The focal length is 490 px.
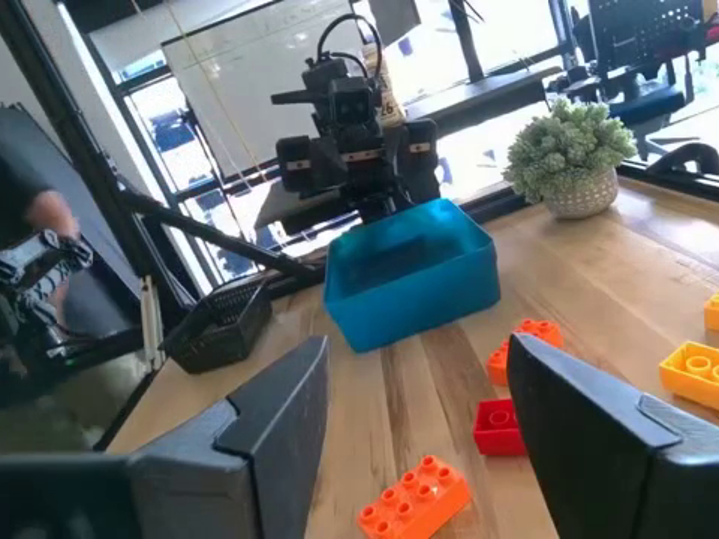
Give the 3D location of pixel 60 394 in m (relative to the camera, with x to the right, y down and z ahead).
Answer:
(-0.498, 0.209, 0.825)

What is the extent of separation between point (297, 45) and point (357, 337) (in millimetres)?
3165

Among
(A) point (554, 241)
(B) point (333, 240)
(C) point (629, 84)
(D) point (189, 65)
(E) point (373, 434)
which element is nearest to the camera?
(E) point (373, 434)

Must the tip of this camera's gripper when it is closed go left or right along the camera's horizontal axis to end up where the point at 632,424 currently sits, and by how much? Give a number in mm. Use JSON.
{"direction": "right", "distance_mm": 22}

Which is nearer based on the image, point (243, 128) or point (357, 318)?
point (357, 318)

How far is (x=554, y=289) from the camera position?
0.488 metres

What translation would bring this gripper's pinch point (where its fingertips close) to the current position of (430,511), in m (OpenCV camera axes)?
(0.026, 0.121, 0.170)

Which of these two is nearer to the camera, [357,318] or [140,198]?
[357,318]

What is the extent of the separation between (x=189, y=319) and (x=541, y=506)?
548mm

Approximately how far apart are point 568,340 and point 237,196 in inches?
133.25

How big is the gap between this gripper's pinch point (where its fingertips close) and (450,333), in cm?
39.0

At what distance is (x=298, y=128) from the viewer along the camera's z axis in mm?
3405

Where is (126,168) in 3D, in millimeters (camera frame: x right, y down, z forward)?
(-1597, -694, 3395)

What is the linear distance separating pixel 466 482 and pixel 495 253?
0.782ft

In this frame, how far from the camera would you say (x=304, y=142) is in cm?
56.0

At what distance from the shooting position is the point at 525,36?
3129 mm

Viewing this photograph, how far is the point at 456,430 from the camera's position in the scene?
14.03 inches

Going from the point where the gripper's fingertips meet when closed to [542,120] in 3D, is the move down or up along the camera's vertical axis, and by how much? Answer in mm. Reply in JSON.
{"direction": "up", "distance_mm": 205}

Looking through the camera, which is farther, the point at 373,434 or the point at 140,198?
the point at 140,198

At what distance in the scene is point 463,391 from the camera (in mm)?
395

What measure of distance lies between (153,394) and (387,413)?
353 mm

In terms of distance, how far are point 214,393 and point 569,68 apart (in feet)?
9.602

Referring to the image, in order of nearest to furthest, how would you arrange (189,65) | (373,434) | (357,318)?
1. (373,434)
2. (357,318)
3. (189,65)

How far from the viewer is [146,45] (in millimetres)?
3307

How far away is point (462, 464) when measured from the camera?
12.76 inches

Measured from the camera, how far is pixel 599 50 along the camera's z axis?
2.616 meters

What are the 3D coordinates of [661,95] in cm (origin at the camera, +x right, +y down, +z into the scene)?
(188.6, -109.0, 294.2)
